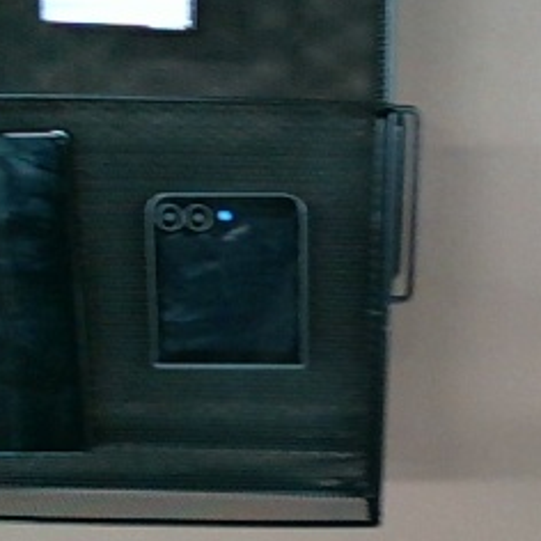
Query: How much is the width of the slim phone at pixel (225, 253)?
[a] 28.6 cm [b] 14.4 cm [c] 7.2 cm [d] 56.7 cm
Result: c
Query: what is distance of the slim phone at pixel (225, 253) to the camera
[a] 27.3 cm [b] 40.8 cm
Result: b
